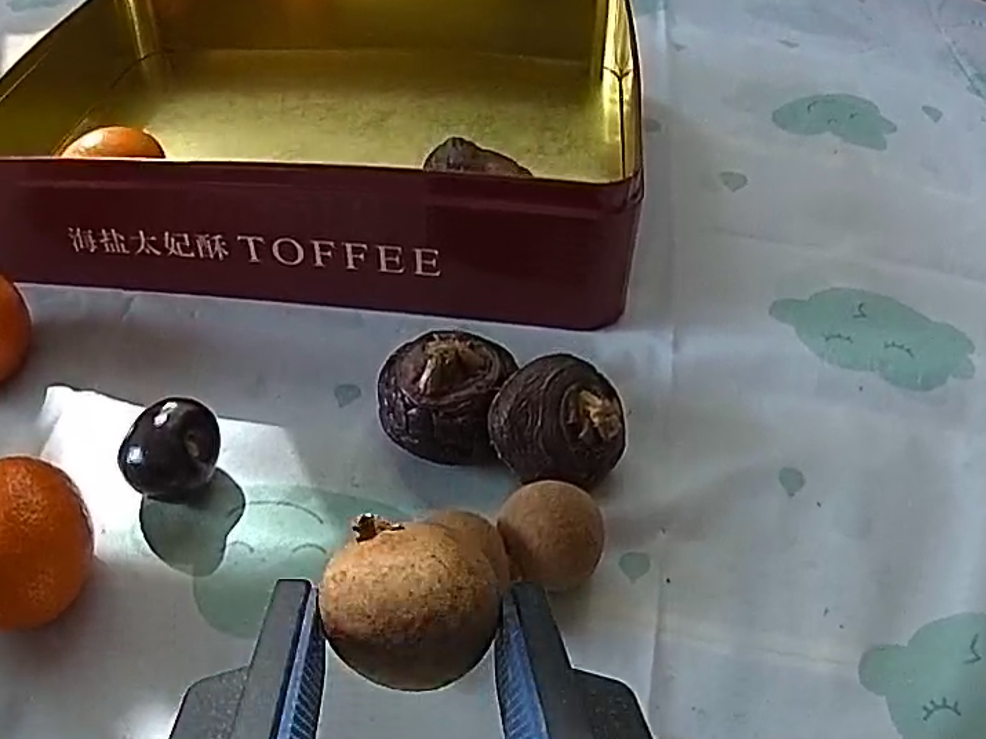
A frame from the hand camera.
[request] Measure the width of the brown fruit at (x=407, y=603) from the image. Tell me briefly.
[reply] I'd estimate 24 mm.
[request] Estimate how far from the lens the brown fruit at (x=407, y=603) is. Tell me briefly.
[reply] About 108 mm from the camera.
